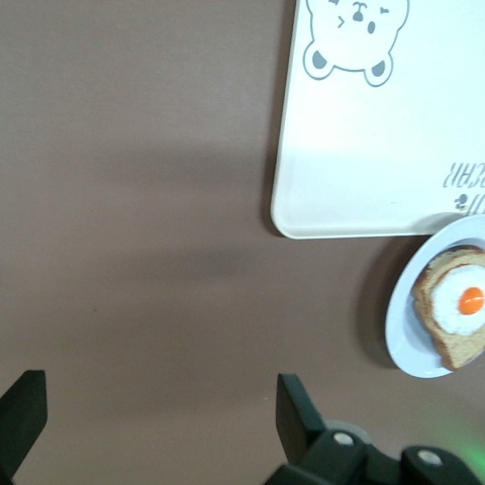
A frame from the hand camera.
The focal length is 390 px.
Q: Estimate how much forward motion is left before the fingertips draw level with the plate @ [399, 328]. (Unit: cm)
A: 29.7 cm
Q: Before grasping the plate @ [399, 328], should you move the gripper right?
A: yes
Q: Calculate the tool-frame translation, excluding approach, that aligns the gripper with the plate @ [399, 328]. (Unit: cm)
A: 26.4 cm right and 6.2 cm down
